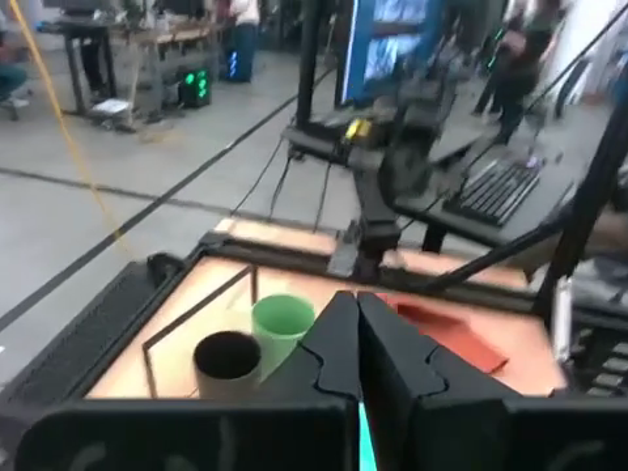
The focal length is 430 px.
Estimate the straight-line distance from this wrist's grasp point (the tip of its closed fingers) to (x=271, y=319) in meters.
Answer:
0.47

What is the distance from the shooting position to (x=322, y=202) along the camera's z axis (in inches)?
129.10

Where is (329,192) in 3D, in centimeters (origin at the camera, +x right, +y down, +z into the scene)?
(12.1, -34.2, 342.6)

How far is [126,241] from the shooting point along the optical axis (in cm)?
260.3

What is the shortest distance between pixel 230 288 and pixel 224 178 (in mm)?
2803

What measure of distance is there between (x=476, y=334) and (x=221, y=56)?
5.43m

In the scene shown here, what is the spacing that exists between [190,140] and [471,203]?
3.62m

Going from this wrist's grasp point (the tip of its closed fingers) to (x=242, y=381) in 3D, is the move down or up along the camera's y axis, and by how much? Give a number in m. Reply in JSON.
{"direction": "down", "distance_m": 0.132}

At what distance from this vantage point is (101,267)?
2.36m

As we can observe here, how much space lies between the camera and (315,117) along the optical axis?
1.29m

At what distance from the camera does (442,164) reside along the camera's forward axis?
62.6 cm

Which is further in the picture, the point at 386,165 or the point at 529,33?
the point at 529,33

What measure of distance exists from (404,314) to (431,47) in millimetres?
1176

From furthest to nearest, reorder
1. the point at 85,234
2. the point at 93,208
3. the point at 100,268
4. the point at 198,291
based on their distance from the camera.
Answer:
the point at 93,208 > the point at 85,234 > the point at 100,268 > the point at 198,291

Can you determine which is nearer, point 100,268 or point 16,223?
point 100,268

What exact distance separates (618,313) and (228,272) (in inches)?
31.75

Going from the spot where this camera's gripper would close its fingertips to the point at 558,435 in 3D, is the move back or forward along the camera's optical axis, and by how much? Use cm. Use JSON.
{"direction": "back", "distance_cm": 7.4}

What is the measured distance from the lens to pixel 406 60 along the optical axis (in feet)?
4.60

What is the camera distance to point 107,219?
2.74m

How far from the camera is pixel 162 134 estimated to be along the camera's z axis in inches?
169.49

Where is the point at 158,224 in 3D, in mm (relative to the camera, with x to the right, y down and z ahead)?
(-1033, -74, 2828)

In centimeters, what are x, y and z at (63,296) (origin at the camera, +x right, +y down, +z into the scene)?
(-126.6, 30.7, 213.3)

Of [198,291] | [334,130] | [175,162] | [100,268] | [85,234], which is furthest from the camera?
[175,162]

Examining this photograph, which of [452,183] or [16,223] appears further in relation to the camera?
[16,223]

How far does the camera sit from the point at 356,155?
62.5 centimetres

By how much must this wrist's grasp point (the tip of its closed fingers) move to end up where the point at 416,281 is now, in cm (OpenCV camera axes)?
(20.4, 7.7, 77.8)

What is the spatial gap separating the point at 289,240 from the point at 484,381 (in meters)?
0.95
